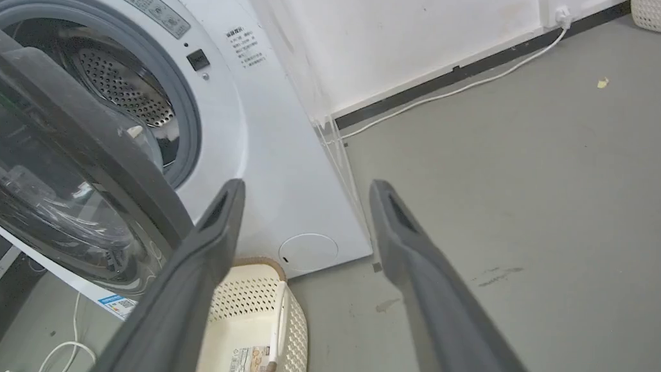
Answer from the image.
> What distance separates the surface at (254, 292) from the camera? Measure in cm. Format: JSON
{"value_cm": 61.0}
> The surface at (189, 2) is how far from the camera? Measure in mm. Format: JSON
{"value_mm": 320}
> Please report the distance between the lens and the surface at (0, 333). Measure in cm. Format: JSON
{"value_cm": 95.0}
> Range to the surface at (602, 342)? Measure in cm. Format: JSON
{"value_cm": 44.3}
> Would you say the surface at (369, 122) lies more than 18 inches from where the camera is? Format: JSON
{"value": true}
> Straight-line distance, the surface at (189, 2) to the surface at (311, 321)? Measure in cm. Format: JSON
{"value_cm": 55.7}
